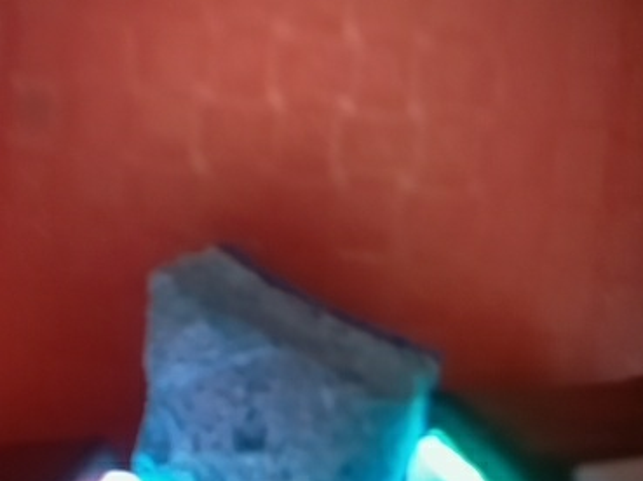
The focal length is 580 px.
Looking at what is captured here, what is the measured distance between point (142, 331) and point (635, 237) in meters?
0.061

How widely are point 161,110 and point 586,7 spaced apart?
0.166 feet

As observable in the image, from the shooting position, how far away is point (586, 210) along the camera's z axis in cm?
7.1

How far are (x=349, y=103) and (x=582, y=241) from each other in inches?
1.30

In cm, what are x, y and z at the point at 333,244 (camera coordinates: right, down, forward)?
(0.1, 0.0, 6.8)

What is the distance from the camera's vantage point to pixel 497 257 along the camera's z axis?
70 millimetres

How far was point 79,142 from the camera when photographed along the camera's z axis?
0.063m

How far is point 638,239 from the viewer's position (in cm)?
7.2

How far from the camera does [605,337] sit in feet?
0.239

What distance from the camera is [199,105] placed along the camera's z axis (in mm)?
64

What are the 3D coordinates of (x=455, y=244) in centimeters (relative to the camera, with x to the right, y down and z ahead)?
(1.6, 0.0, 6.9)

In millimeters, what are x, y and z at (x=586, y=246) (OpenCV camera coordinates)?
(32, 1, 71)

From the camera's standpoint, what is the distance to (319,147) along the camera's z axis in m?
0.066

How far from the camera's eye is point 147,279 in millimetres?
66

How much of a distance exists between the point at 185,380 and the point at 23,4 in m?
0.045

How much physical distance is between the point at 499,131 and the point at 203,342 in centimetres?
4.2

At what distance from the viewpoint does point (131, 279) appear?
65 mm
